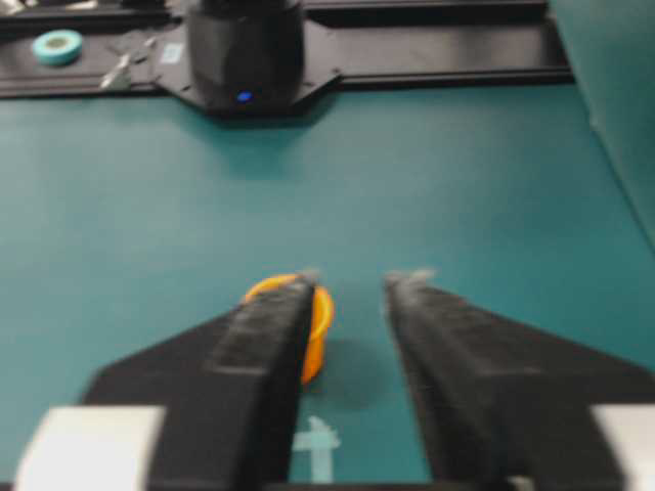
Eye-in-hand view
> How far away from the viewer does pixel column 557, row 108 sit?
0.689 m.
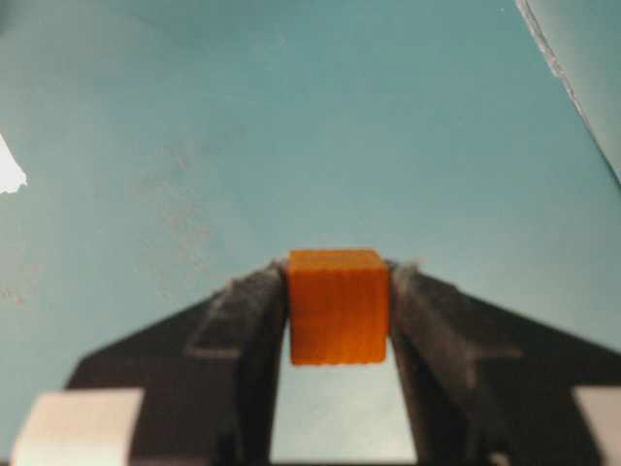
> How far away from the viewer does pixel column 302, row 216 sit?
0.356 m.
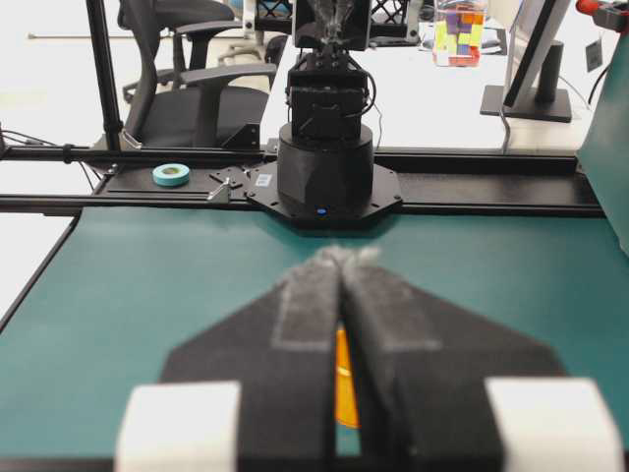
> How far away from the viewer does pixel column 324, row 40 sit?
0.681 m.
